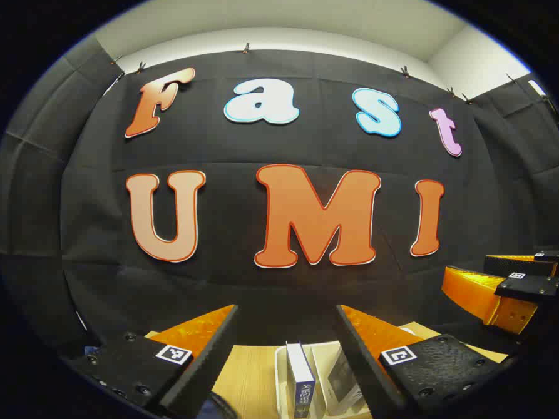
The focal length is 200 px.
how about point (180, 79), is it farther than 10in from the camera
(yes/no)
Yes
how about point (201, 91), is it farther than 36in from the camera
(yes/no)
No
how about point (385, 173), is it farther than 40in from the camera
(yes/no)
No
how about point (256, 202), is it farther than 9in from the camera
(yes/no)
Yes
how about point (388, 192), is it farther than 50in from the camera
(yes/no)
No
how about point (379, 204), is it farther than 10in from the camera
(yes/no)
Yes
